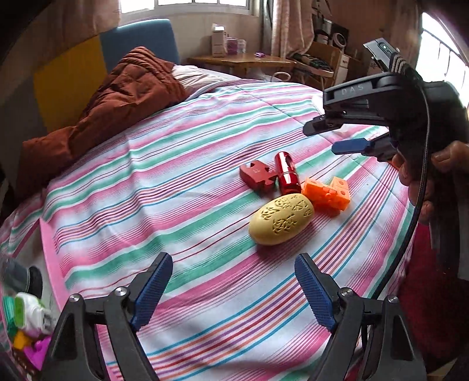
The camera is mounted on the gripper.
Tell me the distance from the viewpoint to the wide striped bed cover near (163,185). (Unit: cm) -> 22.3 cm
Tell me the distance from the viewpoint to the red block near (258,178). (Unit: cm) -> 21.3 cm
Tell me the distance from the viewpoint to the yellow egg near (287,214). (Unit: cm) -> 16.5 cm
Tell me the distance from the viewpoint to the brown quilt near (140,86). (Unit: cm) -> 33.2 cm
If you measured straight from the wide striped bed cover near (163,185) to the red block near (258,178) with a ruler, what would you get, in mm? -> 121 mm
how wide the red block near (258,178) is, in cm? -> 5.0 cm
